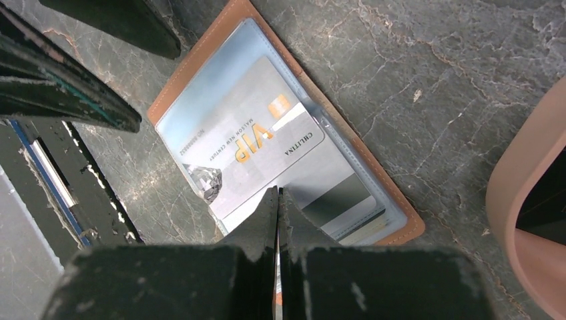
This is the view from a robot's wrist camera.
Seen from the camera, the spot at (338, 72) lies at a depth of fifteen centimetres.
Between the spot at (131, 236) and the spot at (318, 224), the lens is nearest to the spot at (318, 224).
Depth comparison of the spot at (237, 91) and the spot at (362, 183): the farther is the spot at (237, 91).
The distance between the lens and the spot at (275, 165) is fifteen centimetres.
